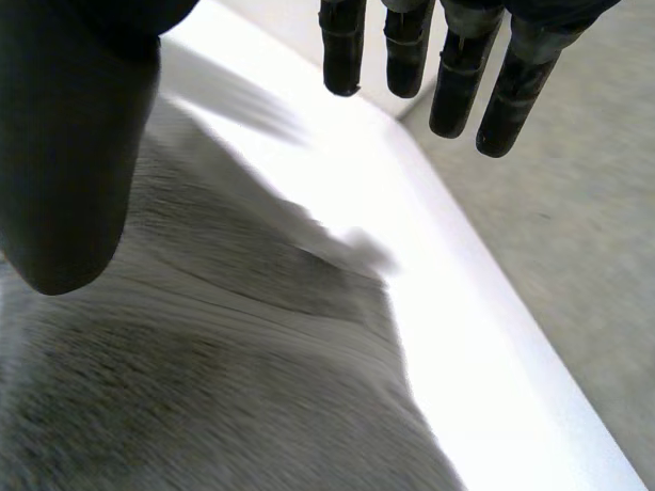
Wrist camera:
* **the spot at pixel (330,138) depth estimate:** 52 cm
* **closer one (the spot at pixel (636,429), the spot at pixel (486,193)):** the spot at pixel (636,429)
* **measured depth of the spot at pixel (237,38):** 53 cm
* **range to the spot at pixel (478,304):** 50 cm
